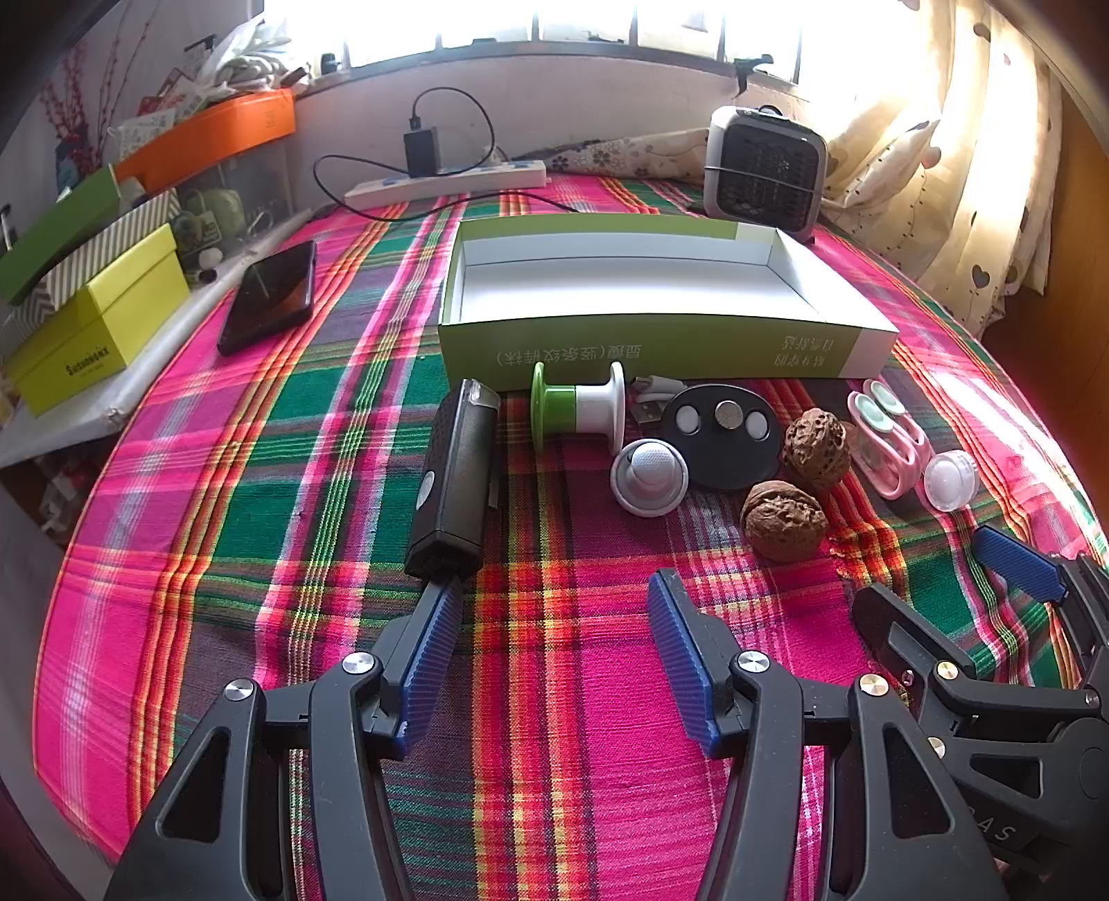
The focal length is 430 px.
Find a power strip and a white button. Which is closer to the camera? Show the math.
Power strip: pixel (443, 185), depth ≈ 41.9 cm
White button: pixel (649, 476), depth ≈ 12.1 cm
Depths: 12.1 < 41.9
Answer: white button
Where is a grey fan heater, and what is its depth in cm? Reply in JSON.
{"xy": [763, 169], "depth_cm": 28.9}
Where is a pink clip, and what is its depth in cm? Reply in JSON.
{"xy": [888, 444], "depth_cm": 13.8}
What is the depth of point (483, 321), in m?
0.151
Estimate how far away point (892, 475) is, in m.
0.140
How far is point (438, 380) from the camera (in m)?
0.190
